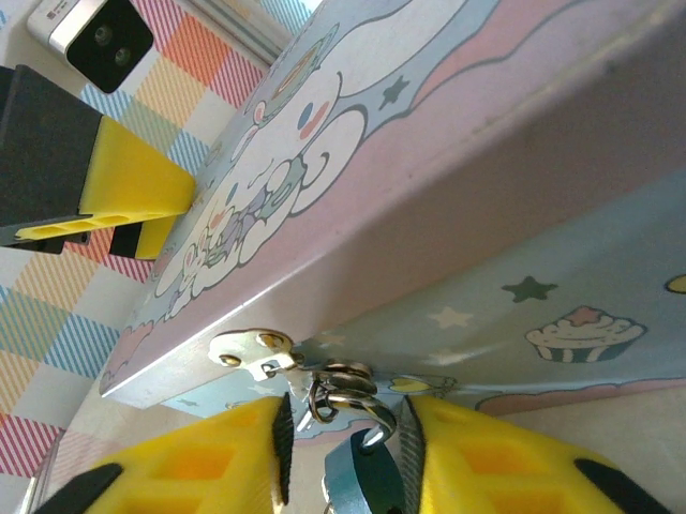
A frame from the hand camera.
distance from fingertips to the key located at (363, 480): 25 mm
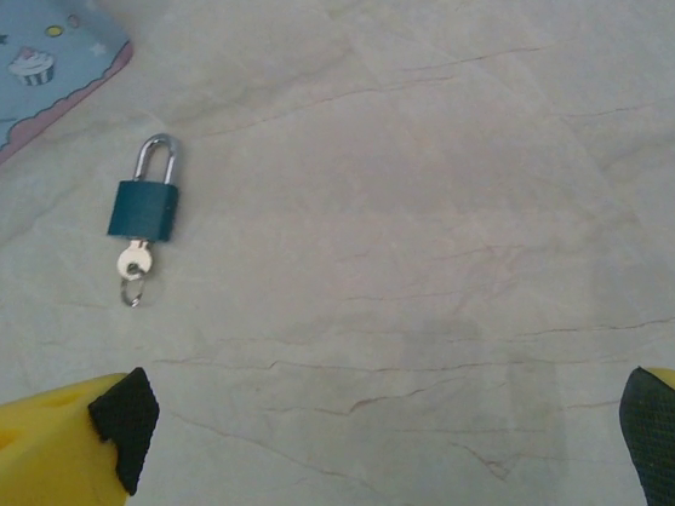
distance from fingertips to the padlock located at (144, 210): 148 mm
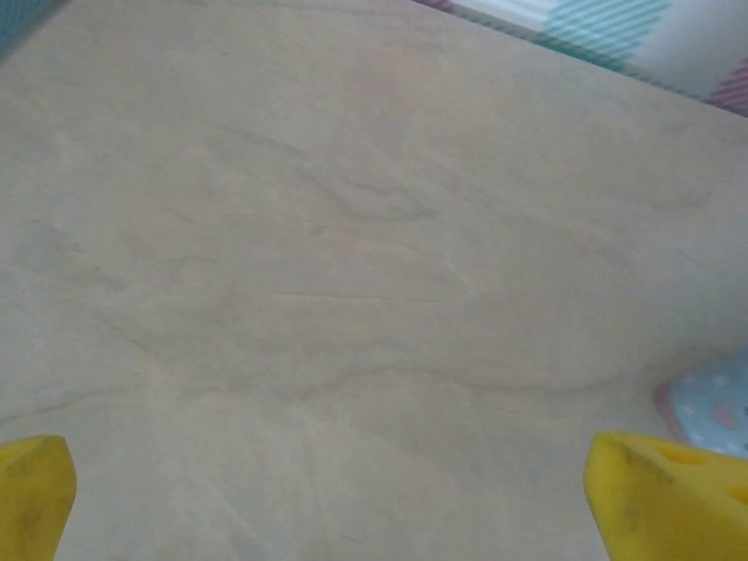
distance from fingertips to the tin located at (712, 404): 279 mm
